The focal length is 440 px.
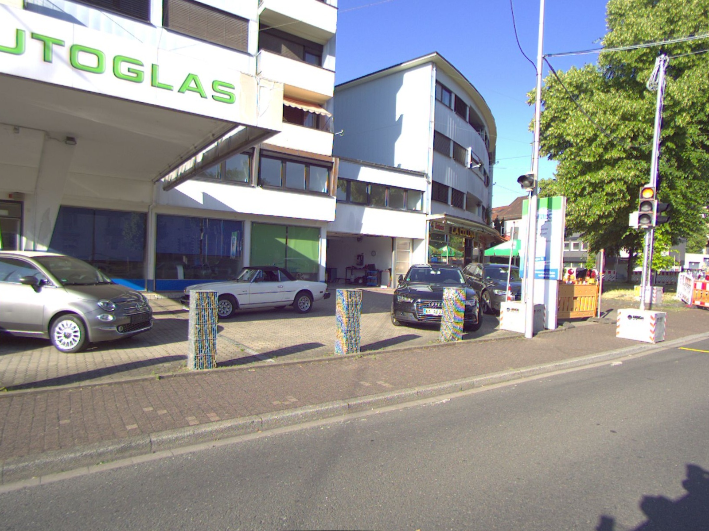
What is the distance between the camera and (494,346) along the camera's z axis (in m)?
7.82

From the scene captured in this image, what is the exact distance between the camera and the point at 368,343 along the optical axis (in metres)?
7.75

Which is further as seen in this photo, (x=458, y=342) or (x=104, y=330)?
(x=458, y=342)

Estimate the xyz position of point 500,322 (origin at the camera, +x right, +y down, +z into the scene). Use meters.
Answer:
(3.39, 1.28, 10.31)

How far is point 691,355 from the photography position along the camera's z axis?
25.9ft

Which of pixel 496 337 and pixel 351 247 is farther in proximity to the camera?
pixel 351 247

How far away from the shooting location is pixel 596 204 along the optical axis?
730 inches

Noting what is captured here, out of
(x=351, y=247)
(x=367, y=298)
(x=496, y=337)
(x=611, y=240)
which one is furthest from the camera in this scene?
(x=611, y=240)

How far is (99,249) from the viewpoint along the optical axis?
14.7 metres

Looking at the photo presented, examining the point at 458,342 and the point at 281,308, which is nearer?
the point at 458,342

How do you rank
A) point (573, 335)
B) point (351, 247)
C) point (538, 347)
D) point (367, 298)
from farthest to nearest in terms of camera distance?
point (351, 247)
point (367, 298)
point (573, 335)
point (538, 347)

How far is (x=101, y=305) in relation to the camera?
664cm

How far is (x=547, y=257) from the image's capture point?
10.6 meters

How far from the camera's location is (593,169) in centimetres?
1847

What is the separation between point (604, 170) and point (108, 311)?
60.3 ft

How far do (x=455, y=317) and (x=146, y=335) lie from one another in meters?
5.74

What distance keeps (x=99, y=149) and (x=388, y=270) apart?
50.4 ft

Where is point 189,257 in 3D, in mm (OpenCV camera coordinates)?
(-6351, -291, 16530)

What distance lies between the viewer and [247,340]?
7.53 m

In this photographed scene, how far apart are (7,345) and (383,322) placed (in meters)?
7.13

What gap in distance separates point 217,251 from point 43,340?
10.3 meters

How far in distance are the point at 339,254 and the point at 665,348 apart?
19997 millimetres

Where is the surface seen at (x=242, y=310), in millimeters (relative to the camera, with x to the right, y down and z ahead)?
(-3059, 1188, 11759)
